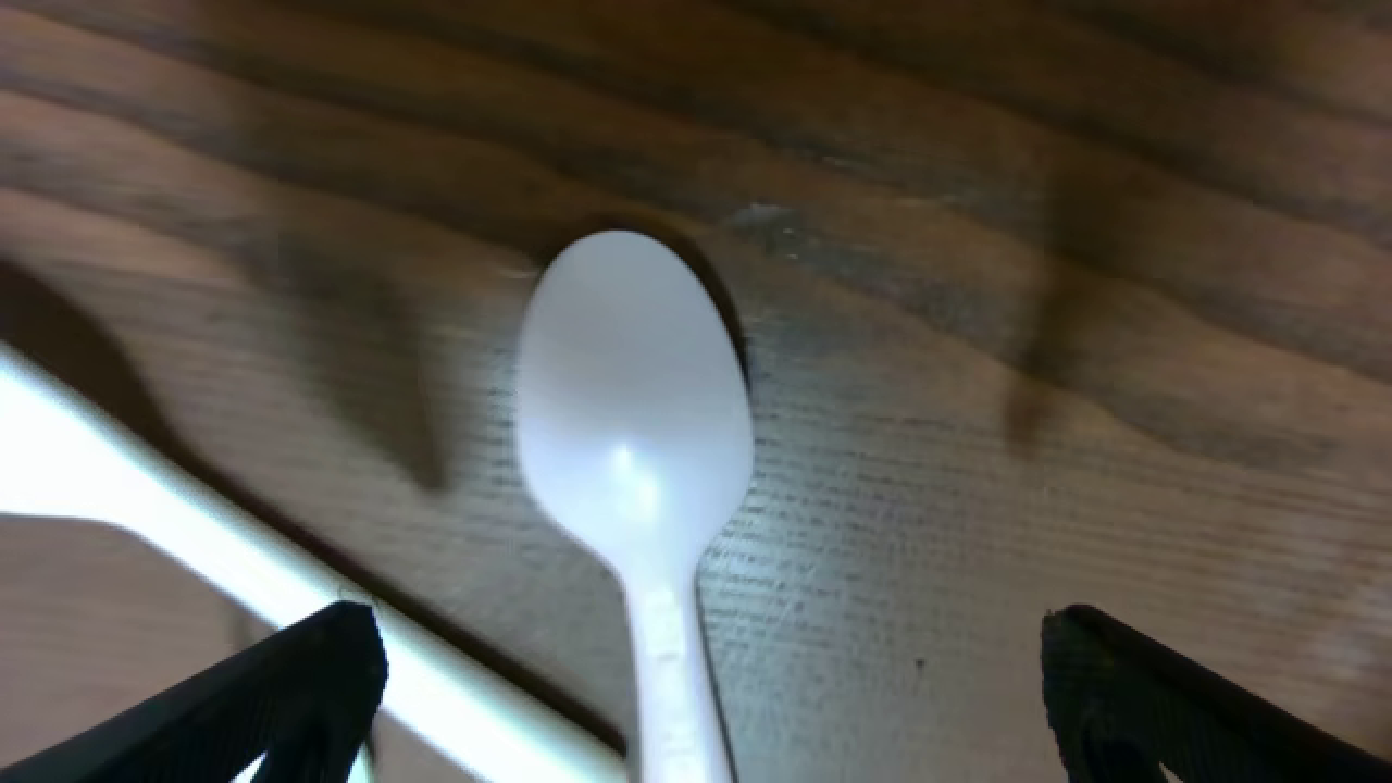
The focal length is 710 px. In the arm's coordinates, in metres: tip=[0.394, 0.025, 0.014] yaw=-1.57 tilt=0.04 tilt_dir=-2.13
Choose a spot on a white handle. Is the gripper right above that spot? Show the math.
White handle: pixel (679, 716)
Where the gripper would land: (690, 552)
Offset right in the image ≈ -0.001 m
Offset up in the image ≈ -0.045 m
Image right, in the arm's axes = (cos(yaw), sin(yaw)) = (cos(-1.57), sin(-1.57)) = (0.001, -1.000)
Image up, in the arm's axes = (-sin(yaw), cos(yaw)) = (1.000, 0.001)
Move = offset right × image right + offset up × image up = -0.001 × (0.001, -1.000) + (-0.045) × (1.000, 0.001) = (-0.045, 0.001) m
Target = tip + move = (0.394, 0.025) + (-0.045, 0.001) = (0.349, 0.026) m
Distance to move = √((-0.045)² + 0.001²) = 0.045 m
Lined up (within 0.02 m)? 0.045 ≥ 0.02, so no
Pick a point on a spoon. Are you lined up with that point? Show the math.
Spoon: pixel (636, 433)
Where the gripper would land: (690, 552)
Offset right in the image ≈ -0.008 m
Offset up in the image ≈ 0.023 m
Image right, in the arm's axes = (cos(yaw), sin(yaw)) = (cos(-1.57), sin(-1.57)) = (0.001, -1.000)
Image up, in the arm's axes = (-sin(yaw), cos(yaw)) = (1.000, 0.001)
Move = offset right × image right + offset up × image up = -0.008 × (0.001, -1.000) + 0.023 × (1.000, 0.001) = (0.023, 0.008) m
Target = tip + move = (0.394, 0.025) + (0.023, 0.008) = (0.417, 0.033) m
Distance to move = √(0.023² + 0.008²) = 0.024 m
Lined up (within 0.02 m)? 0.024 ≥ 0.02, so no
